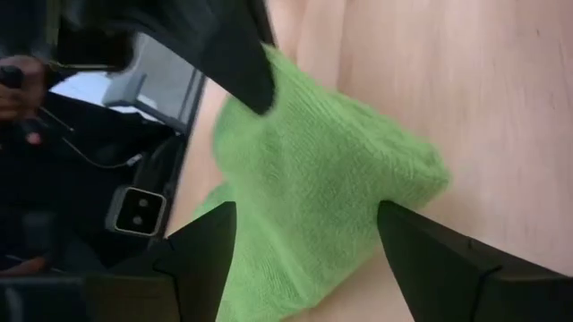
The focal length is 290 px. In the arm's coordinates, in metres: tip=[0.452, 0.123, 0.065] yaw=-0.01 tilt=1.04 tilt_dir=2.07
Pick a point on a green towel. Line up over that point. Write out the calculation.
Green towel: pixel (312, 187)
Going straight down, the gripper lands at: (342, 224)
Offset right in the picture ≈ -0.004 m
Offset up in the picture ≈ 0.013 m
Picture right, in the arm's axes = (cos(yaw), sin(yaw)) = (cos(-0.01), sin(-0.01)) = (1.000, -0.010)
Picture up, in the arm's axes = (-sin(yaw), cos(yaw)) = (0.010, 1.000)
Move = offset right · picture right + offset up · picture up = -0.004 · (1.000, -0.010) + 0.013 · (0.010, 1.000) = (-0.004, 0.013) m
Goal = tip + move = (0.452, 0.123) + (-0.004, 0.013) = (0.448, 0.136) m
Length of the move = √((-0.004)² + 0.013²) = 0.014 m
Already lined up (within 0.02 m)? 0.014 < 0.02, so yes
